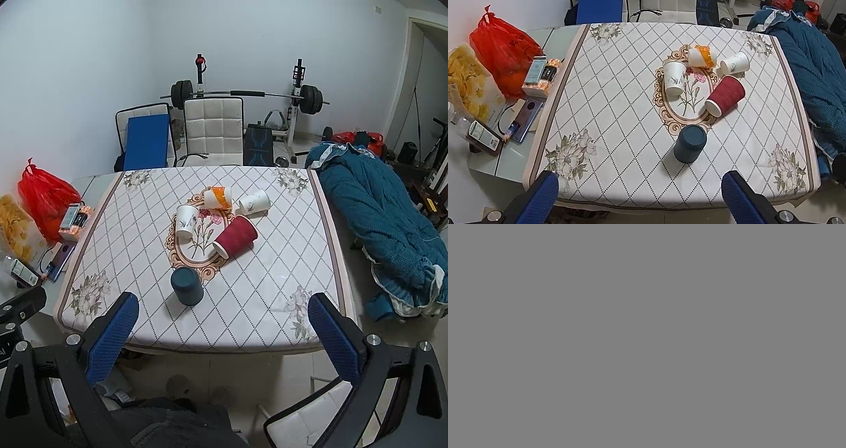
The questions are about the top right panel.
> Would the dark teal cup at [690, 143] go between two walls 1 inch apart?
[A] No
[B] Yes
[A] No
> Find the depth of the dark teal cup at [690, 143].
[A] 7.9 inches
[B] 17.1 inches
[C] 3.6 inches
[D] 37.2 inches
[B] 17.1 inches
